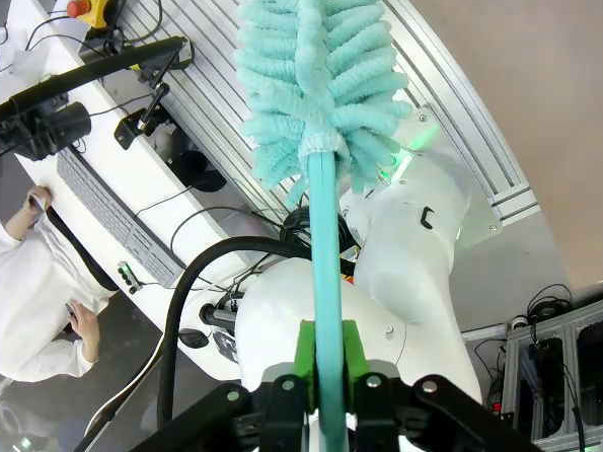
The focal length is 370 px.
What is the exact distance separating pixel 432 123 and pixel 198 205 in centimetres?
43.0

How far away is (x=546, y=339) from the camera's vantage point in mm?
1282

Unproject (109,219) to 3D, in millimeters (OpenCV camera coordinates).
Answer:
(-460, -18, 812)

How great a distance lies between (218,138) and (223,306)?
37.8 cm

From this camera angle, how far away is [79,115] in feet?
2.08

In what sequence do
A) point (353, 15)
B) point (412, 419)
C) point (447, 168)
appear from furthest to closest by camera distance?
point (447, 168), point (353, 15), point (412, 419)

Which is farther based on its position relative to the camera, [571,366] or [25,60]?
[571,366]

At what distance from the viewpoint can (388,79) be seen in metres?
0.13

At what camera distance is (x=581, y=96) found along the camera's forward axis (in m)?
0.28

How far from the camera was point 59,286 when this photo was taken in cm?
100.0

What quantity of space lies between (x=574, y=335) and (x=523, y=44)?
1.43 m

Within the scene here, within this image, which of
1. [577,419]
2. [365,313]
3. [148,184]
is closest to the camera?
[365,313]

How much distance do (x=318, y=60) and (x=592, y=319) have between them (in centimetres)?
162.3

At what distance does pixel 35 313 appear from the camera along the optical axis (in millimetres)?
930

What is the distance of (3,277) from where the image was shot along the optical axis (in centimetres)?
86.7

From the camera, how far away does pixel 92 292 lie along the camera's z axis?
3.566ft

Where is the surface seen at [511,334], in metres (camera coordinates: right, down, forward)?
(0.950, 0.486, 1.439)

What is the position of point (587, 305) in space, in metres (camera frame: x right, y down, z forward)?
(1.224, 0.330, 1.220)

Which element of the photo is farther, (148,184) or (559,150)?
(148,184)

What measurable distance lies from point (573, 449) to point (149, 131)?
164.3cm

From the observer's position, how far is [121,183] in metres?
0.73

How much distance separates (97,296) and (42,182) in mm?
422

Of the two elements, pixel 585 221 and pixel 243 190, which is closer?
pixel 585 221
